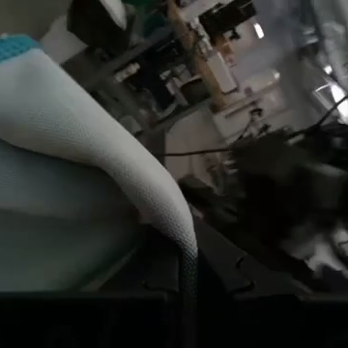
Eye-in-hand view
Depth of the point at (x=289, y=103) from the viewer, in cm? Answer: 463.0 centimetres
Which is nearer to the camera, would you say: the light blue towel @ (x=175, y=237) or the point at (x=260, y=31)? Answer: The light blue towel @ (x=175, y=237)
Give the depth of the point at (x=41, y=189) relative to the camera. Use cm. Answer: 8.5 centimetres
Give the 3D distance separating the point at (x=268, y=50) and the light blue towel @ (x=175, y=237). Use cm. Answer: 482.3 centimetres
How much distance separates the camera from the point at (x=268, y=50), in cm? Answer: 440.0 centimetres
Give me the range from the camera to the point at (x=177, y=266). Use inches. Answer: 2.7 inches
